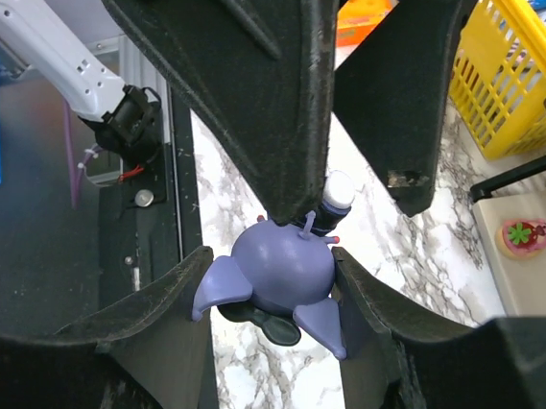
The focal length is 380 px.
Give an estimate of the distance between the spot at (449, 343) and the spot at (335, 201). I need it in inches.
~3 inches
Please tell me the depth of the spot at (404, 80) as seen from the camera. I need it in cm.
~15 centimetres
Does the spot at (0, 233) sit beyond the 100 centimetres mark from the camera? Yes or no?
No
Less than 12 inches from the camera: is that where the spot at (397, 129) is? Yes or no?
Yes
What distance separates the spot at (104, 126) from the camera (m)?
~0.51 metres
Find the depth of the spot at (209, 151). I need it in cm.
~63 centimetres
